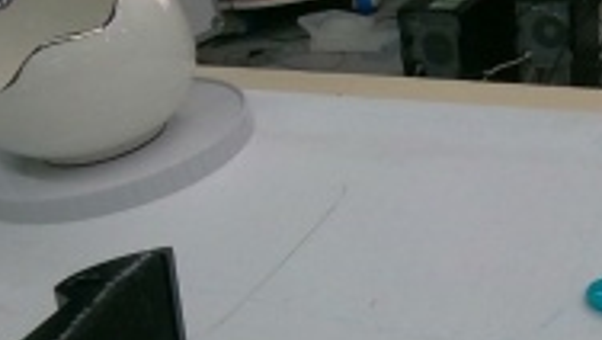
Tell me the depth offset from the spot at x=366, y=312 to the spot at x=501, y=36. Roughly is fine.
Roughly 147cm.

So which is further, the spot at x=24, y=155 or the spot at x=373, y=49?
The spot at x=373, y=49 is the more distant one.

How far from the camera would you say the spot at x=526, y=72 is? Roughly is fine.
It's about 171cm away.

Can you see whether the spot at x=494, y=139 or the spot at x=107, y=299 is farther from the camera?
The spot at x=494, y=139 is farther.

